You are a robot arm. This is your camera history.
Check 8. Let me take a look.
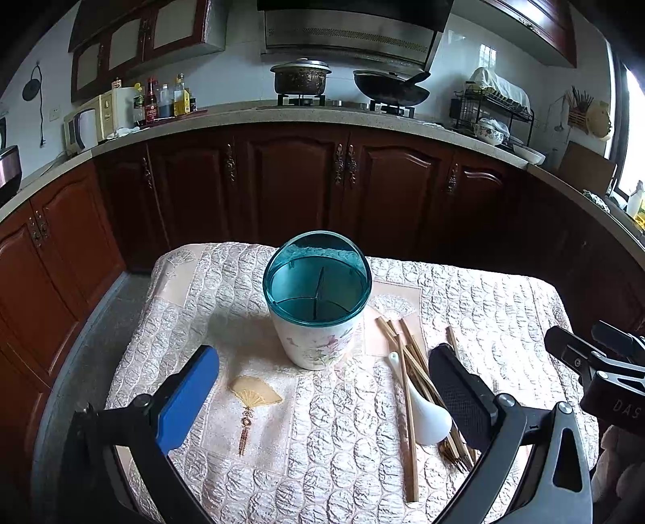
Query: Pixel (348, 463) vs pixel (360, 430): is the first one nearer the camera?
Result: Yes.
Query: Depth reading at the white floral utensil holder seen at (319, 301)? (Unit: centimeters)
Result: 29.3
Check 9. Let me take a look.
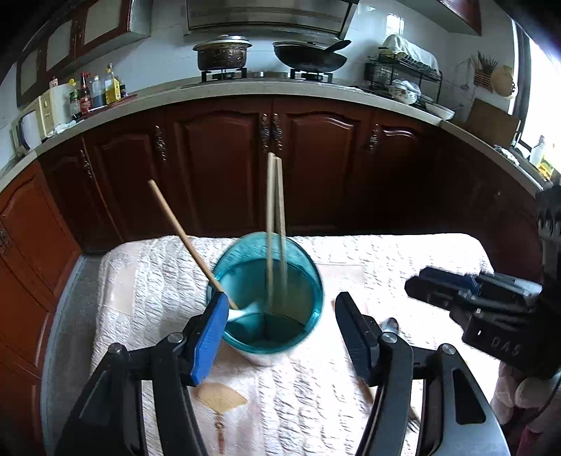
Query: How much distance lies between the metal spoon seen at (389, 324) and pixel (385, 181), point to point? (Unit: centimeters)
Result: 80.4
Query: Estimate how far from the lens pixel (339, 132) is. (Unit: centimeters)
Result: 72.3
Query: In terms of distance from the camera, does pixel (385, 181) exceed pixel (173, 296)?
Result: Yes.
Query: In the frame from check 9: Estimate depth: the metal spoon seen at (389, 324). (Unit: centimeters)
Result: 28.8
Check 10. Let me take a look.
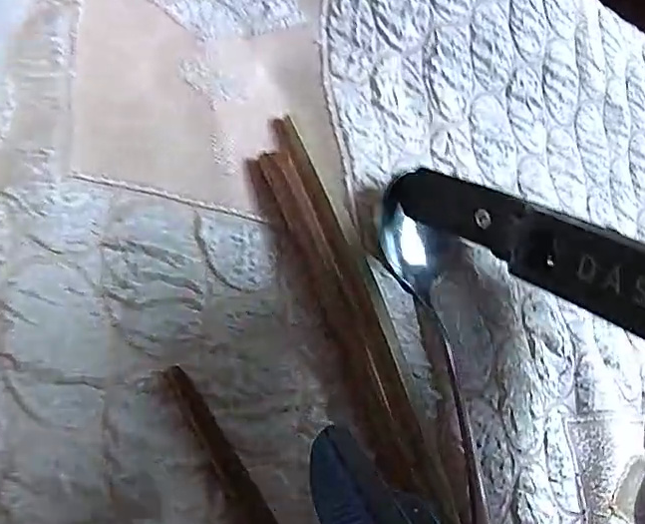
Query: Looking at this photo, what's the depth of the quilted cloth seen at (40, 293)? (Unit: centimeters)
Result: 13.9
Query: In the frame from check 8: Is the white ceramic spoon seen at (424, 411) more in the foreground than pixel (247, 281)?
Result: Yes.
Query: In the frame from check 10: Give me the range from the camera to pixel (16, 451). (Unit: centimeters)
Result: 12.0
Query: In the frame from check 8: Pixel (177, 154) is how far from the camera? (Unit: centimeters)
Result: 74.3
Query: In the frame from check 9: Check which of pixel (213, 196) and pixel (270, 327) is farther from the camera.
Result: pixel (213, 196)
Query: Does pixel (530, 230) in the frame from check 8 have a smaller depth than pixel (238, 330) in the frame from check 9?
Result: No.
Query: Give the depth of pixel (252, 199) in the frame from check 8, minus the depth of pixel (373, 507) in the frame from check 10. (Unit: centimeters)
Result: 78.8
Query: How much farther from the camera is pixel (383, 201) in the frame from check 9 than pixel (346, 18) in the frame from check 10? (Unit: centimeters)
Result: 74.6
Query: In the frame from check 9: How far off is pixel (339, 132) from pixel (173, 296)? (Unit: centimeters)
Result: 76.2
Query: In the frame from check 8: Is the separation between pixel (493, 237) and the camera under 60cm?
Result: No.
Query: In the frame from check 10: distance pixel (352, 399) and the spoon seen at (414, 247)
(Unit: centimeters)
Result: 6.3
